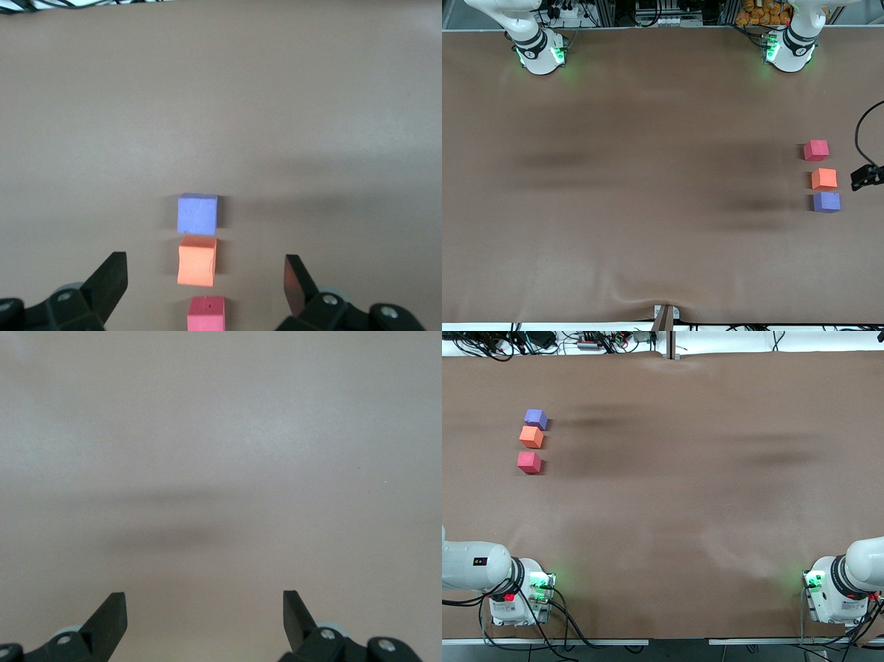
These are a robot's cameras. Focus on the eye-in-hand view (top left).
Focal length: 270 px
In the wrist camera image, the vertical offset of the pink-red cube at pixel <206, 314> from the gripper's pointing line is 20.8 cm down.
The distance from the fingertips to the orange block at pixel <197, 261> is 28.7 cm.
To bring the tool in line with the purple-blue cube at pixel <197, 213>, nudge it left.
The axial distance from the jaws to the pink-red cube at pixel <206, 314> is 26.7 cm.
